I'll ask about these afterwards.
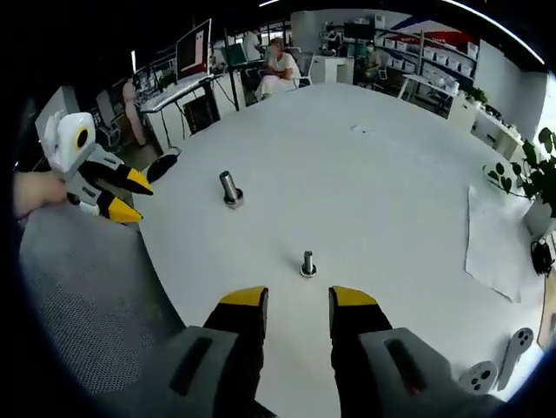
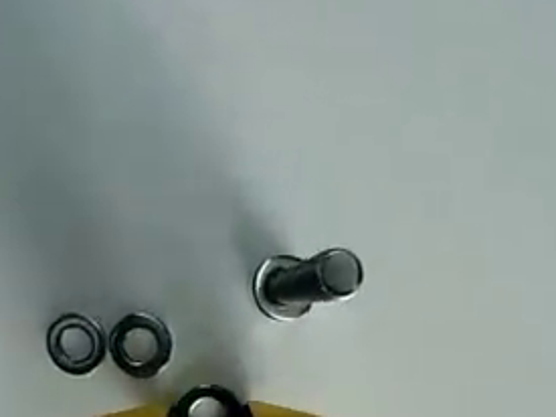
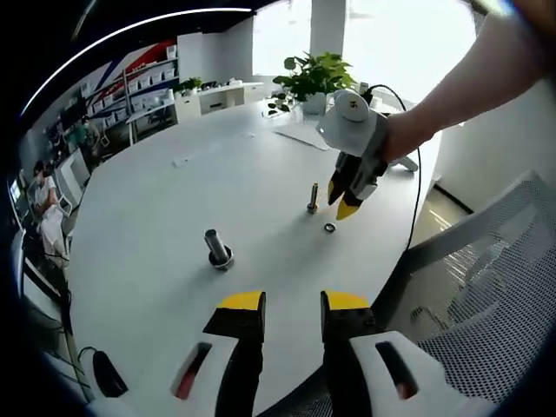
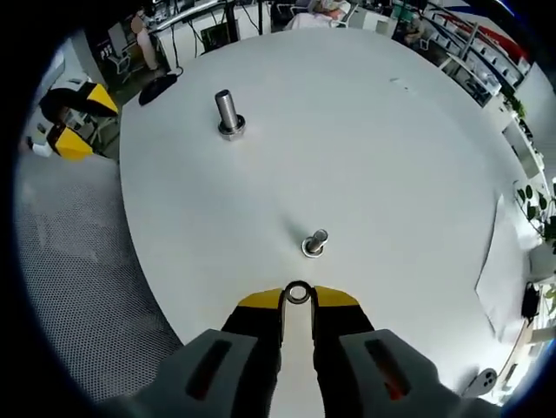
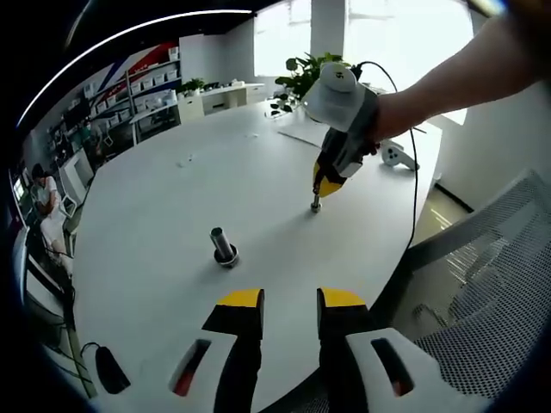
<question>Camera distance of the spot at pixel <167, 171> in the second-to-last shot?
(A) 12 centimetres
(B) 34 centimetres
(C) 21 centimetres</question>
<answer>C</answer>
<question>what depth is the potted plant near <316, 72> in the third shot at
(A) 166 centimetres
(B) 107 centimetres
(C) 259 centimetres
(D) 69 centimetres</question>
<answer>D</answer>
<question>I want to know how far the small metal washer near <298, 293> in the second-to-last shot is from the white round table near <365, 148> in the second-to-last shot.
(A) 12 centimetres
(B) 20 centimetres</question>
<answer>B</answer>
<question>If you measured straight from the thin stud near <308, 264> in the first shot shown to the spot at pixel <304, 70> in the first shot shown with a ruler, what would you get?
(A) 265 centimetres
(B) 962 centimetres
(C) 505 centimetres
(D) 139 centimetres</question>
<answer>A</answer>
